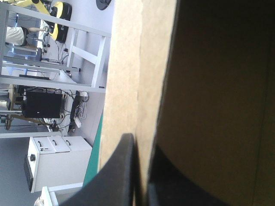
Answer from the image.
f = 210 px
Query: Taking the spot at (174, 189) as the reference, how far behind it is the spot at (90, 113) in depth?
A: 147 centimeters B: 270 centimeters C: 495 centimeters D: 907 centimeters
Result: B: 270 centimeters
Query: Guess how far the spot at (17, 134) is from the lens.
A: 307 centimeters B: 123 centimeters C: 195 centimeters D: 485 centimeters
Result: A: 307 centimeters
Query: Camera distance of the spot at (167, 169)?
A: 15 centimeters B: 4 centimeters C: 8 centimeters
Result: C: 8 centimeters
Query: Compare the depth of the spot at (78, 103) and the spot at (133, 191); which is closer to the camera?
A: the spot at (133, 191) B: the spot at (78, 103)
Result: A: the spot at (133, 191)
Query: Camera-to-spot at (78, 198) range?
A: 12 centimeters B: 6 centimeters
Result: B: 6 centimeters
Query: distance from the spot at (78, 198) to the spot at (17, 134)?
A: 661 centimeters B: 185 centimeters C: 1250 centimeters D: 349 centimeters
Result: D: 349 centimeters
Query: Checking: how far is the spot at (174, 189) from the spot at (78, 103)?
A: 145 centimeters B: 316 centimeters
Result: B: 316 centimeters
